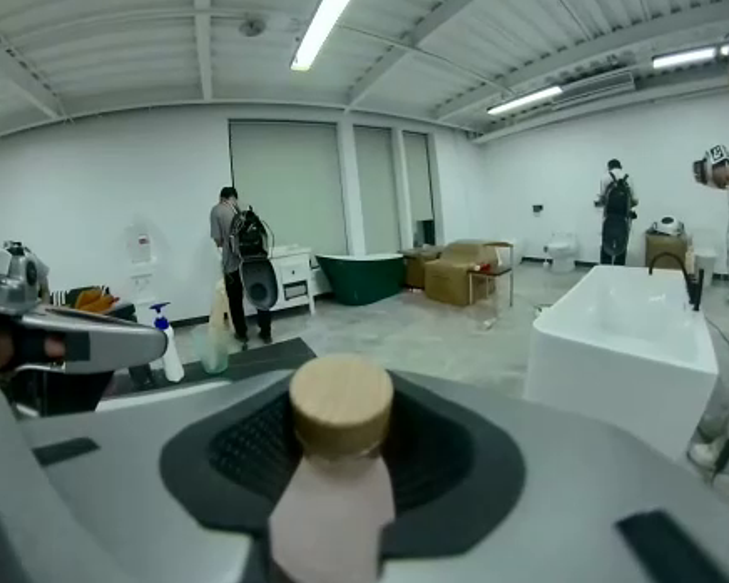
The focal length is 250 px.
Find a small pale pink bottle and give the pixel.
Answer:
(335, 491)

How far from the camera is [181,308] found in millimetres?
2405

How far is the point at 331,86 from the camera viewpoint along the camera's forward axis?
7.871ft

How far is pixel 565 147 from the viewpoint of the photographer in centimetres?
280.7

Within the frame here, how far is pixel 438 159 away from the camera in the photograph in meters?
3.651

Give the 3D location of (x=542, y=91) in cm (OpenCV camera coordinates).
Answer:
(217.7, -223.9, 206.9)

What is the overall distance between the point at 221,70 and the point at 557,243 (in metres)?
4.791

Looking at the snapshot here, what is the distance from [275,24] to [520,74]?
2.757 metres

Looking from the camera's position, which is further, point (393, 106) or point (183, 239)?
point (393, 106)

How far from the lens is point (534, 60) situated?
184.6 cm

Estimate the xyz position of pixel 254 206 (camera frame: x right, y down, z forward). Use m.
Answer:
(-1.290, -0.980, 2.675)

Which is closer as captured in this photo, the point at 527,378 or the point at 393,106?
the point at 527,378

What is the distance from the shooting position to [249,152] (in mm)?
2500

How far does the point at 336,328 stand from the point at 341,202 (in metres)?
1.758

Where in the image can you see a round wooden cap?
[343, 406]

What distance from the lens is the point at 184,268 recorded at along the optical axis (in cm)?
234.5

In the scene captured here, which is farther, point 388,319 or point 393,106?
point 393,106

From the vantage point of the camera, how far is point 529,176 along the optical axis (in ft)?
11.289

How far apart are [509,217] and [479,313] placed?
2.588 metres
